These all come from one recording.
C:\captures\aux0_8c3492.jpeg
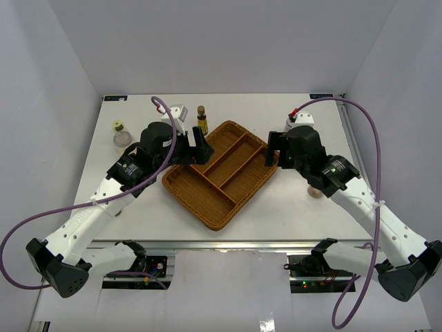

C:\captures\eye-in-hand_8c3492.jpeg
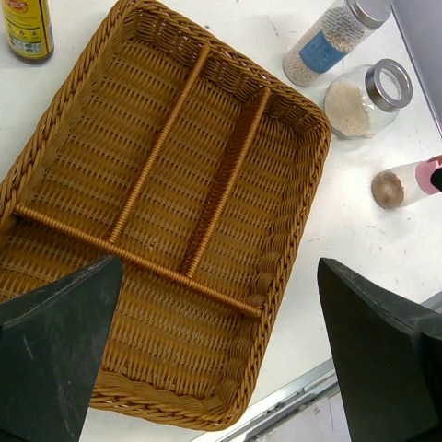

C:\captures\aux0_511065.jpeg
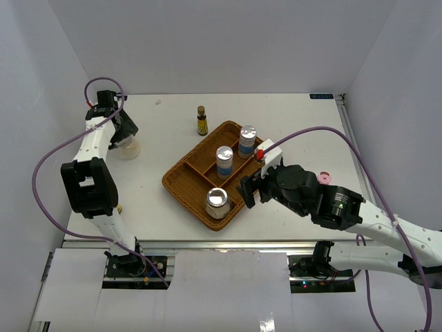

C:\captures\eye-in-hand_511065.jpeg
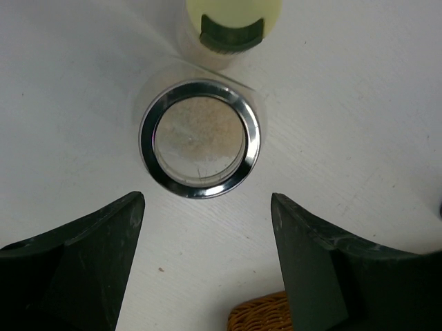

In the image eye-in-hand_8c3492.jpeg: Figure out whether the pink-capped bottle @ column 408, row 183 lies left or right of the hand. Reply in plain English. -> Right, no doubt.
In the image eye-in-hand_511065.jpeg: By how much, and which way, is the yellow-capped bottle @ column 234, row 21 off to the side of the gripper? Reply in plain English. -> 0.6 in right or so.
